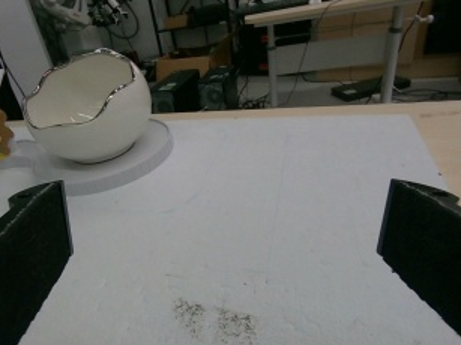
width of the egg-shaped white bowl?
12.5cm.
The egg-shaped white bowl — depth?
39.7cm.
